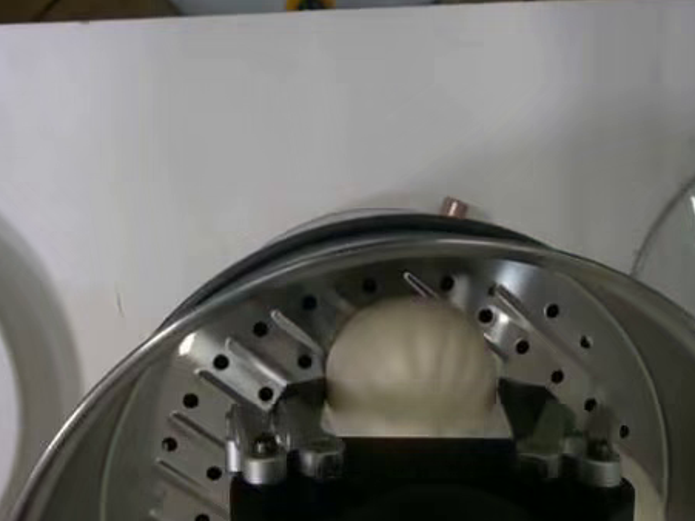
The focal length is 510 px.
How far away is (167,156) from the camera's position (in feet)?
1.161

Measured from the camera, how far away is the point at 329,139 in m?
0.358

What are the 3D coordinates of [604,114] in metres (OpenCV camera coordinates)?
(0.195, -0.110, 0.367)

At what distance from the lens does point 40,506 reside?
0.556 feet

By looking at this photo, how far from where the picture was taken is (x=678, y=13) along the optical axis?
1.183ft

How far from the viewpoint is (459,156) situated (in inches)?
14.38

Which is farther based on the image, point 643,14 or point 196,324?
point 643,14

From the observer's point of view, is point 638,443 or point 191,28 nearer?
point 638,443

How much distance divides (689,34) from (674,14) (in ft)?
0.064

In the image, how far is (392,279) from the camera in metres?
0.225

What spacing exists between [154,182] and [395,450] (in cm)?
27.1

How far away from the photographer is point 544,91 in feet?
1.190

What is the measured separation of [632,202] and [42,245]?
0.431m

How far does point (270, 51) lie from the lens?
13.70 inches

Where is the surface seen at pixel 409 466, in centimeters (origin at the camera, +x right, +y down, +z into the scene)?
(1.9, 6.2, 14.9)

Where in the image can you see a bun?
(409, 367)

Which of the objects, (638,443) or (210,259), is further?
(210,259)

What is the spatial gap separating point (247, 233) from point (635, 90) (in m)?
0.309
